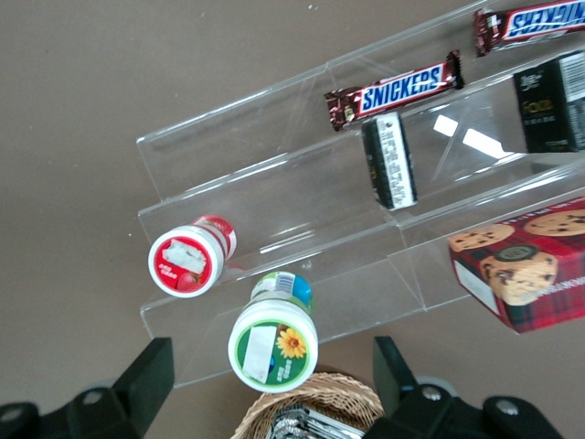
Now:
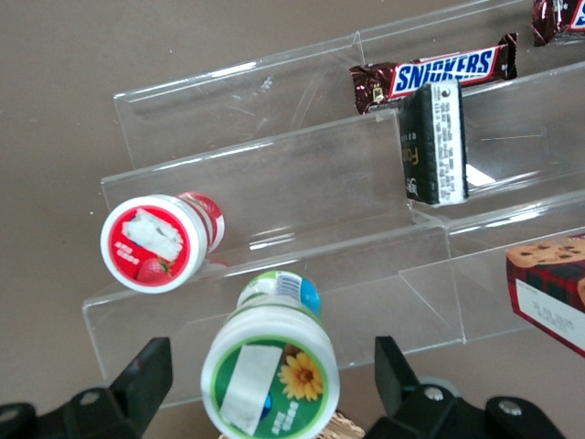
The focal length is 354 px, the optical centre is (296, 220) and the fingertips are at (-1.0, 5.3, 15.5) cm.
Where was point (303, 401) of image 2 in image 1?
[294, 358]
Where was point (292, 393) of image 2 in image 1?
[286, 354]
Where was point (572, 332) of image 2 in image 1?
[484, 297]
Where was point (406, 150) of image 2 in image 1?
[368, 166]
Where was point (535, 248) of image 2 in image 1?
[467, 235]
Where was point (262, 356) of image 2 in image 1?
[264, 332]
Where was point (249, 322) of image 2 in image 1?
[254, 312]
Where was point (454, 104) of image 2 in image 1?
[396, 132]
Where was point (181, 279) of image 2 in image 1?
[208, 285]
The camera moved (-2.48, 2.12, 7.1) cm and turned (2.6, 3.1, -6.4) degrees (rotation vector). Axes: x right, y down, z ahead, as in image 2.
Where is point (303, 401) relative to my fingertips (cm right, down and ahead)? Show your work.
Same point in image 1: (294, 358)
Lens distortion: small
With the camera's turn undone = (294, 358) rotated by (-2.6, -3.1, 6.4) degrees = (258, 375)
Parallax in x = 258 - 303 = -45 px
Pixels from centre = 258 - 296 = -38 px
Depth = (focal length × move right - pixels from centre × move ahead) / parallax = (354 × (-2.48) - (-38) × 7.1) / (-45) = (-877.92 - (-269.8)) / (-45) = -608.12 / (-45) = 13.5 cm
Right of the camera = (x - centre x) × depth / focal length = (303 - 296) × 13.5 / 354 = 0.3 cm
Down from the camera = (y - centre y) × depth / focal length = (401 - 220) × 13.5 / 354 = 6.9 cm
From the fingertips = (right, down, depth) - fingertips = (0.3, 6.9, 13.5) - (-1.0, 5.3, 15.5) = (1.3, 1.6, -2.0) cm
Is that point where the fingertips would close? maybe
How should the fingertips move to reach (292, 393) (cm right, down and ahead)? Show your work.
Same point in image 1: (286, 354)
Lens distortion: small
With the camera's turn undone = (286, 354) rotated by (-2.6, -3.1, 6.4) degrees = (250, 370)
Parallax in x = 250 - 292 = -42 px
Pixels from centre = 250 - 296 = -46 px
Depth = (focal length × move right - pixels from centre × move ahead) / parallax = (354 × (-2.48) - (-46) × 7.1) / (-42) = (-877.92 - (-326.6)) / (-42) = -551.32 / (-42) = 13.1 cm
Right of the camera = (x - centre x) × depth / focal length = (292 - 296) × 13.1 / 354 = -0.1 cm
Down from the camera = (y - centre y) × depth / focal length = (393 - 220) × 13.1 / 354 = 6.4 cm
From the fingertips = (right, down, depth) - fingertips = (-0.1, 6.4, 13.1) - (-1.0, 5.3, 15.5) = (0.9, 1.1, -2.4) cm
Is that point where the fingertips would close? maybe
